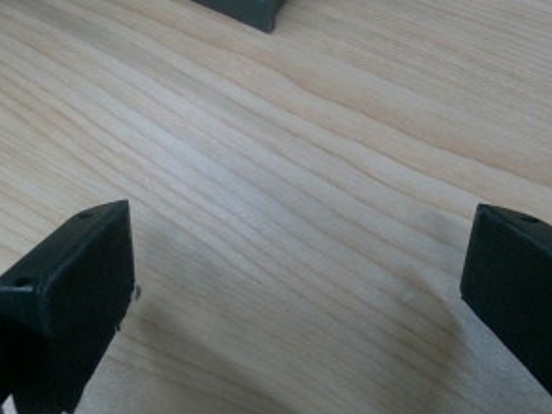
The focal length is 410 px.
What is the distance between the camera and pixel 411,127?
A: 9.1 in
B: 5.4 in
B
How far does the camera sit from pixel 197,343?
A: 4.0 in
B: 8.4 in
A
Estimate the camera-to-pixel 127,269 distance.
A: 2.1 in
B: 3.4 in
B
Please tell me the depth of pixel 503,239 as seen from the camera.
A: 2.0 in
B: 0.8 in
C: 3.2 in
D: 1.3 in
C
